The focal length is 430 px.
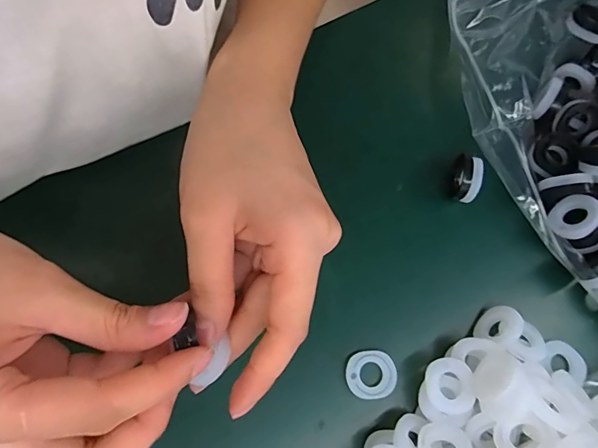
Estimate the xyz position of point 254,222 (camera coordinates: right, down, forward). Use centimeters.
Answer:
(-1.7, -0.1, 16.7)

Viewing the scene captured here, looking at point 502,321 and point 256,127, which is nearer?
point 256,127

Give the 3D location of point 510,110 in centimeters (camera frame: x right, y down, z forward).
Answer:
(13.0, -6.9, 26.5)

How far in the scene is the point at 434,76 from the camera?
0.982 ft

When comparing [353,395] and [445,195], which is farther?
[445,195]

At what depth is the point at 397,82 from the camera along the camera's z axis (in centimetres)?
31.5

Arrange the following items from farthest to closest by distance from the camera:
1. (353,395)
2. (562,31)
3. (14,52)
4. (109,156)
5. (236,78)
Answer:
(562,31) → (109,156) → (353,395) → (236,78) → (14,52)

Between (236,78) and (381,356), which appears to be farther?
(381,356)

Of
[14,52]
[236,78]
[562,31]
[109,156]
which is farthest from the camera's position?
[562,31]

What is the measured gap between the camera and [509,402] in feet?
0.671

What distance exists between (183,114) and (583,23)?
0.262 meters

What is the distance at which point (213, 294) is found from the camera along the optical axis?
0.575ft

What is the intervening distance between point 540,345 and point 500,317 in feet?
0.083

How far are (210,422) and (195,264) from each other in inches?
4.18

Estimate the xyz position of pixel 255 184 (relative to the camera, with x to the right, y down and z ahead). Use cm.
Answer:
(-1.6, -1.5, 16.2)

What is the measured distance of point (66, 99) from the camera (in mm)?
186

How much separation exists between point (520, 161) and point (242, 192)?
182 millimetres

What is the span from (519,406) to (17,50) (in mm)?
255

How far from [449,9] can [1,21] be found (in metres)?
0.266

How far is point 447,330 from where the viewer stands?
25.9 cm

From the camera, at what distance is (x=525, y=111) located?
0.876ft

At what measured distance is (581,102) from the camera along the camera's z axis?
0.264m

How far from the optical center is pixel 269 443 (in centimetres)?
22.8
